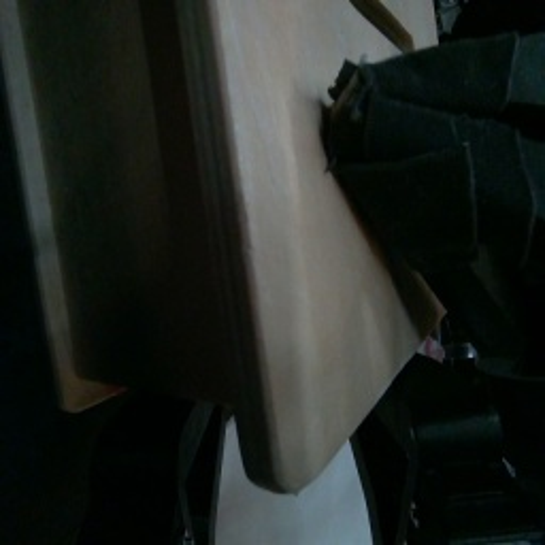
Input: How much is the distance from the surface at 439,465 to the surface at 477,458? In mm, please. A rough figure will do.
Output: 9 millimetres.
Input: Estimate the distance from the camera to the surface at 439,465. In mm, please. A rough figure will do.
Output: 71 millimetres.
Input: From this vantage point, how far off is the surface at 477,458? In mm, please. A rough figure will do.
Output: 72 millimetres.
